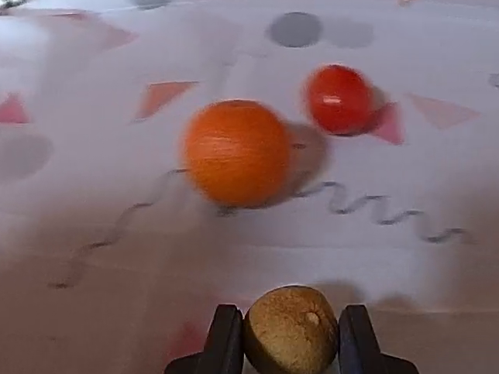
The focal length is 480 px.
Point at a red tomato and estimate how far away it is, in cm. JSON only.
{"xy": [339, 98], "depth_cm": 18.5}
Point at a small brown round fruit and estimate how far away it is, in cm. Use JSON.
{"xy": [290, 342], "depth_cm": 10.9}
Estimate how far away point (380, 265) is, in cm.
15.2
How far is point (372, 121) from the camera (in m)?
0.200
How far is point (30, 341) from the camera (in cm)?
13.4
